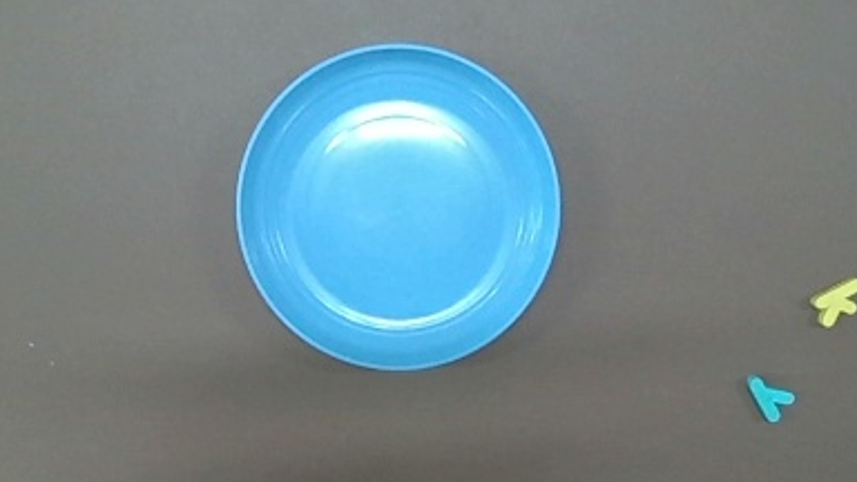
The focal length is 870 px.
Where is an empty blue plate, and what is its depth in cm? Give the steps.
Location: (396, 204)
Edges: (235, 208), (561, 208)
Size in the image = 561 − 235 = 326 px
Physical size ≈ 19.8 cm
Depth = focal length × physical size / size in the image = 870 × 19.8 / 326 = 52.8 cm
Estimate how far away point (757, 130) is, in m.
0.542
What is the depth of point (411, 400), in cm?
57.5
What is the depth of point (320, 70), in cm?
51.1
